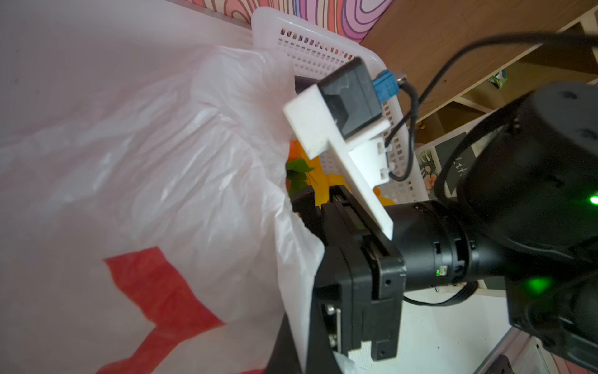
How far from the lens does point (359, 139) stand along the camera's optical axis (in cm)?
10.8

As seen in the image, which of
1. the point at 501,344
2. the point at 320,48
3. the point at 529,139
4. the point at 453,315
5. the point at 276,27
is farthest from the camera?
the point at 501,344

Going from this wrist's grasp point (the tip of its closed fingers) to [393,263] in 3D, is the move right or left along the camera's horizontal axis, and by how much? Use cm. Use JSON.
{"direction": "right", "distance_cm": 4.5}

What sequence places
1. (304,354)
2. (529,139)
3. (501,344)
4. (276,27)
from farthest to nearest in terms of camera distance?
1. (501,344)
2. (276,27)
3. (529,139)
4. (304,354)

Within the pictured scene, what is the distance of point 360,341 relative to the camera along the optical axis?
0.114m

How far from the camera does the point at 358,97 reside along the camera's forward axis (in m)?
0.101

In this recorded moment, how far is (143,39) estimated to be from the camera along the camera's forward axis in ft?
1.022

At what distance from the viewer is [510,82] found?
535 mm

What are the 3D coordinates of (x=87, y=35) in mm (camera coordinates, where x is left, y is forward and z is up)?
(282, 276, 183)

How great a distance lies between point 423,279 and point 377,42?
0.551 metres

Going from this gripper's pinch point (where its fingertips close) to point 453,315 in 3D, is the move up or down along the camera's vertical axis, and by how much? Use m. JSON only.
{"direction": "down", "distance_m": 0.214}

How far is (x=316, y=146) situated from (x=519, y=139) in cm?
9.2

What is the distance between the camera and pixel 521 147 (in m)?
0.094

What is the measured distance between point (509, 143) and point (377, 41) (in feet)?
1.718

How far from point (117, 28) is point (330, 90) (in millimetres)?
378

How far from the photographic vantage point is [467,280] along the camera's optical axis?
140mm

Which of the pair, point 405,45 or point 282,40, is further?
point 405,45

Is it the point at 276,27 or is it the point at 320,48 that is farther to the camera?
the point at 320,48

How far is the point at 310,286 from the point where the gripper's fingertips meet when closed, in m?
0.012

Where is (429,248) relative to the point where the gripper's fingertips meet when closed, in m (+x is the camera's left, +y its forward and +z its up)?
(-0.082, 0.037, 0.013)

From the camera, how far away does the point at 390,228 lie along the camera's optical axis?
124 mm

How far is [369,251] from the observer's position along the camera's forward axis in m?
0.108

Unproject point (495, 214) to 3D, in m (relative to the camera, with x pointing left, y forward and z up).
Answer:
(-0.104, 0.111, -0.016)

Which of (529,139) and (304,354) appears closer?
(304,354)

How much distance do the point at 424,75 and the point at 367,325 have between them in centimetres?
46.3

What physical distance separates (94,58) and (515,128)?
426mm

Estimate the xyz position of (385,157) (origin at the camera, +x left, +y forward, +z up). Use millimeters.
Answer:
(-57, 140, 16)
